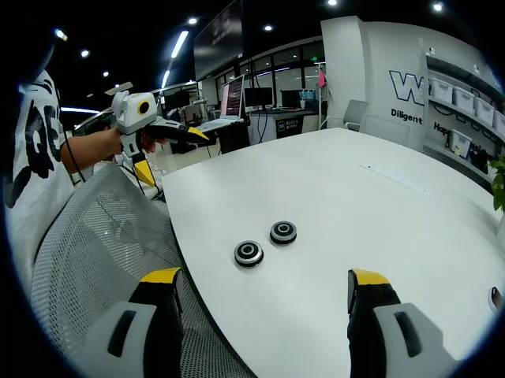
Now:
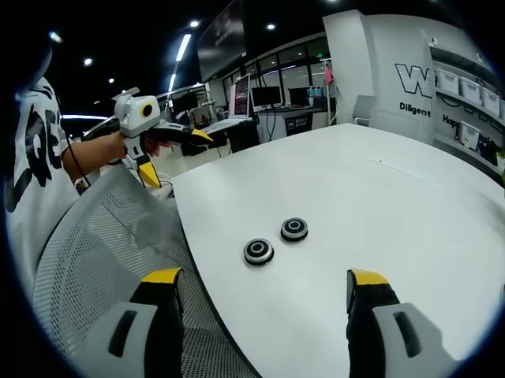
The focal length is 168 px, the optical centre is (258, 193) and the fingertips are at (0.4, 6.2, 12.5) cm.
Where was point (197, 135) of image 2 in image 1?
[193, 134]
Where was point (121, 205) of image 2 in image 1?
[115, 203]
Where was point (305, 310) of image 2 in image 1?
[295, 311]
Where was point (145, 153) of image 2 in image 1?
[141, 150]
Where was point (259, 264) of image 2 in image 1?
[250, 265]
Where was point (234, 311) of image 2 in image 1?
[225, 311]
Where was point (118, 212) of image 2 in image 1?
[111, 209]
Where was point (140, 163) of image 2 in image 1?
[136, 161]
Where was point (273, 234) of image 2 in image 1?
[263, 236]
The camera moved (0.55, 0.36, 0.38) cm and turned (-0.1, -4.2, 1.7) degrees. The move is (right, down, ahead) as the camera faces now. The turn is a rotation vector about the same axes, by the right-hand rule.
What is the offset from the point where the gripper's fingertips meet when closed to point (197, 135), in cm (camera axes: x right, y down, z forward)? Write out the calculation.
Same point in image 1: (193, 134)
Lens distortion: small
Corrected for the turn = (193, 134) rotated by (0.1, 4.2, -1.7) degrees = (205, 137)
Disparity in x = 205 − 197 = 8 px, too small to triangulate
Estimated depth ≈ 27.9 cm
Right of the camera ≈ -11.2 cm
Down from the camera ≈ -10.6 cm
From the fingertips = (right, down, depth) − fingertips = (-11.2, -10.6, 27.9) − (0.4, 6.2, 12.5) = (-11.6, -16.8, 15.4) cm
Between the fingers? no
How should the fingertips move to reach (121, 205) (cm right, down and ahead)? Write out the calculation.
Same point in image 1: (115, 203)
Lens distortion: too large to triangulate
Estimated depth ≈ 21.2 cm
Right of the camera ≈ -23.1 cm
Down from the camera ≈ 2.1 cm
From the fingertips = (right, down, depth) − fingertips = (-23.1, 2.1, 21.2) − (0.4, 6.2, 12.5) = (-23.5, -4.1, 8.7) cm
Between the fingers? no
